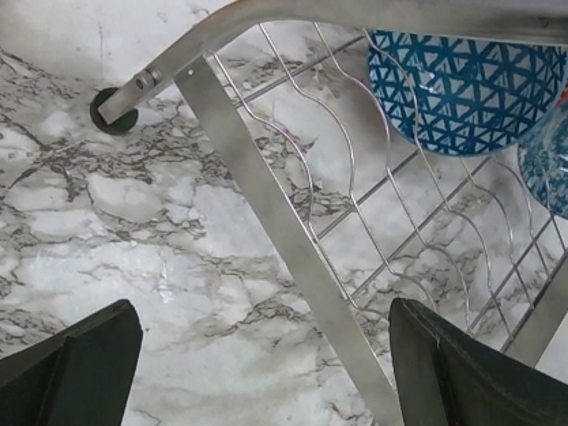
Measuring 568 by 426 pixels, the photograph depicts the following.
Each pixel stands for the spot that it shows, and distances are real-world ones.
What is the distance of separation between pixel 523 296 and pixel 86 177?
0.40m

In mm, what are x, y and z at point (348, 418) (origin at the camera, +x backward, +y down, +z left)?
(-344, 136, -42)

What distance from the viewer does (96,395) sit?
0.368ft

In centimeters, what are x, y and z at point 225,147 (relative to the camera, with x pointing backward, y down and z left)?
(-24.4, -2.9, 2.6)

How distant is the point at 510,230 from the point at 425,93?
20.7 centimetres

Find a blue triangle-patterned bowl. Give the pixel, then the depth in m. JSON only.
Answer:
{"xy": [467, 53], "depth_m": 0.326}

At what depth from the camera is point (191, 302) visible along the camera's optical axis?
0.29 meters

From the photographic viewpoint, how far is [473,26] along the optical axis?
0.13 metres

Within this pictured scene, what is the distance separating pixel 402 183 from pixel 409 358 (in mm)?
298

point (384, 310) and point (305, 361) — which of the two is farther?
point (384, 310)

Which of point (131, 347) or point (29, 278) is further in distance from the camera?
point (29, 278)

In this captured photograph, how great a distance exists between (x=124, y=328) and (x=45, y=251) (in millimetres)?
139

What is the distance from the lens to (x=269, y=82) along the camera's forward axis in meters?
0.35

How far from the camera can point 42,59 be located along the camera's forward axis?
0.871ft

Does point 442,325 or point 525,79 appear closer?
point 442,325

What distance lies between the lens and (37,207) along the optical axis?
25.3 cm

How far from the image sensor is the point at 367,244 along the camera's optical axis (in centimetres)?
37.9

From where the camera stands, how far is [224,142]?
0.24 metres
